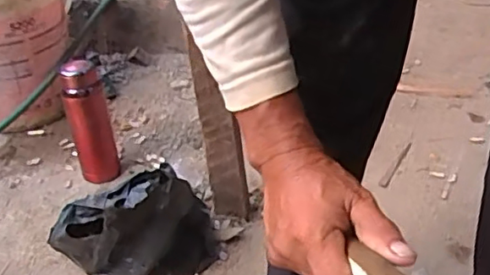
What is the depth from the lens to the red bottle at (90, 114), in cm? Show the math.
Edge pixels: (75, 59), (103, 184)
Real span across the line of sight ≈ 24.4 cm
Apparent span = √((103 − 75)² + (184 − 59)²) = 128 px
Focal length ≈ 580 px
Depth = focal length × real span / apparent span = 580 × 24.4 / 128 = 110.6 cm
